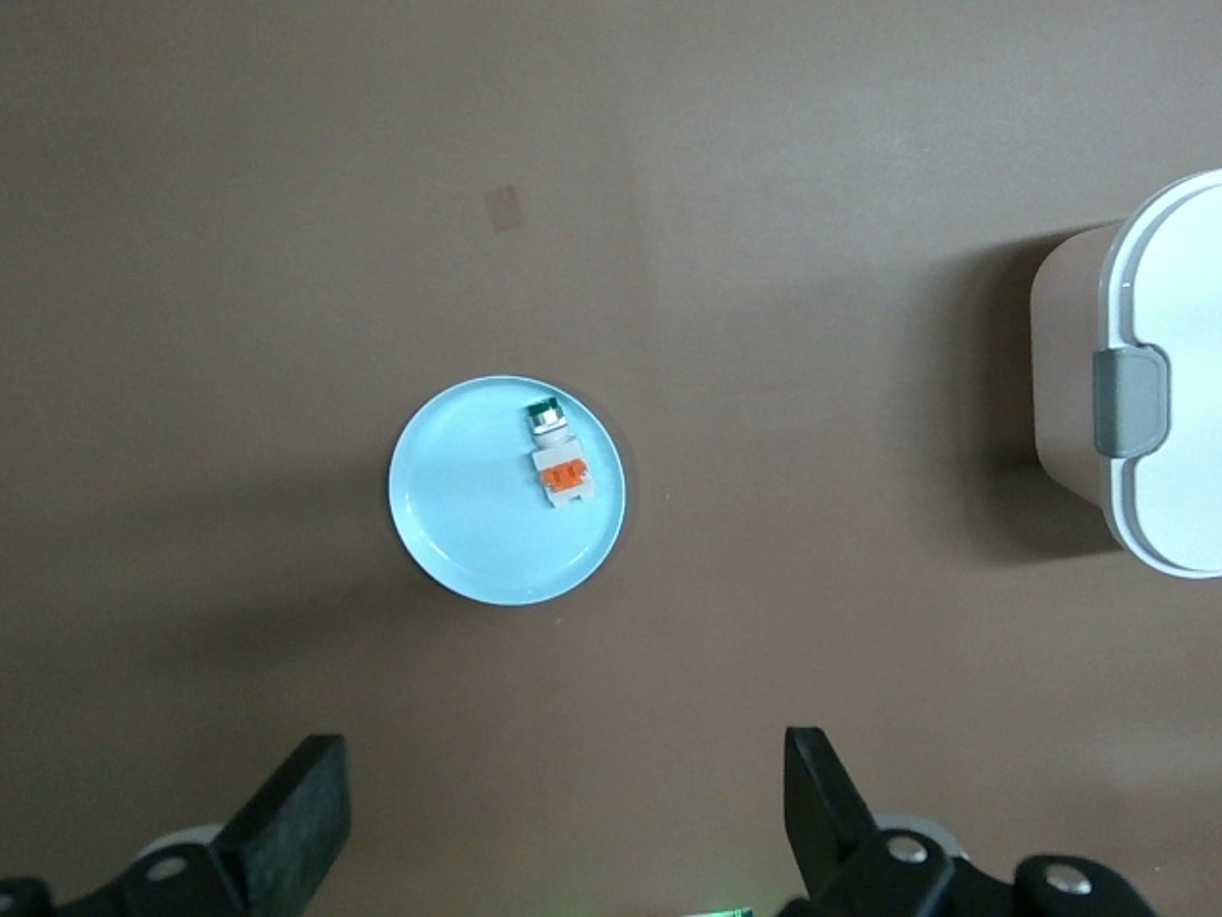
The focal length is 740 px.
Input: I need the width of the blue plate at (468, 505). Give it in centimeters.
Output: roughly 18.6 cm
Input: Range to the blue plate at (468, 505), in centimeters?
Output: That's 59.0 cm.
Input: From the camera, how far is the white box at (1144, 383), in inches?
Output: Close to 16.4 in.
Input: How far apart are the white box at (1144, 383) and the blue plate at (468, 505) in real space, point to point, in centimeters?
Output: Estimated: 46.0 cm.
